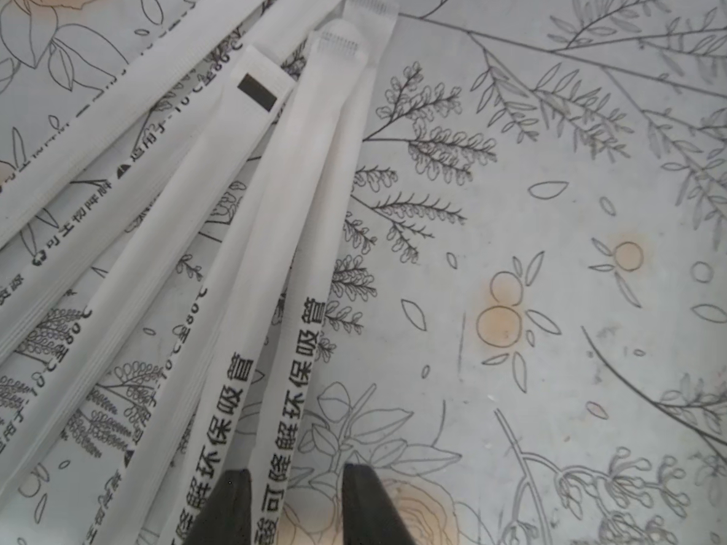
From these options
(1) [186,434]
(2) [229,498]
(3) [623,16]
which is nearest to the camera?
(2) [229,498]

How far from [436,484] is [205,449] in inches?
2.42

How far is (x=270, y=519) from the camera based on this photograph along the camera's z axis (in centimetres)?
10.4

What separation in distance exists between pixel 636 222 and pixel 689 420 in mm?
53

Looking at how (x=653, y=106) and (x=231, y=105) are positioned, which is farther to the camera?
(x=653, y=106)

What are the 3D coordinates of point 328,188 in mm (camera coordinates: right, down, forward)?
(-10, -21, 109)

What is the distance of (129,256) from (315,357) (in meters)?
0.054

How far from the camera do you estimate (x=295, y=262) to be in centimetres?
10.8

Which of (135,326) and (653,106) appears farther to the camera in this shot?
(653,106)

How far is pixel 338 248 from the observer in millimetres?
111

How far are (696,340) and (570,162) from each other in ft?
0.191

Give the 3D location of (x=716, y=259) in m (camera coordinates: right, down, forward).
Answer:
(0.096, -0.004, 0.136)

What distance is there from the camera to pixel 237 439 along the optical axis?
106 millimetres

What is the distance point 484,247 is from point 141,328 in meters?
0.094

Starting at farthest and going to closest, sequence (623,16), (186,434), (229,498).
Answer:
1. (623,16)
2. (186,434)
3. (229,498)

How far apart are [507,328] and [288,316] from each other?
59 millimetres

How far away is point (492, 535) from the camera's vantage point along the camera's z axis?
0.122 m

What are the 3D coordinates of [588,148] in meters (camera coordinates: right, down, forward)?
(0.060, -0.033, 0.127)

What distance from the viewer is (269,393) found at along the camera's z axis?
0.351ft

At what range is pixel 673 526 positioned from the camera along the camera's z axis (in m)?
0.134

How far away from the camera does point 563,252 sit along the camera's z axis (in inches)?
4.95

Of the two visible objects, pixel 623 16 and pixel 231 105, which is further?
pixel 623 16

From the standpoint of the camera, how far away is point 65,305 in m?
0.095
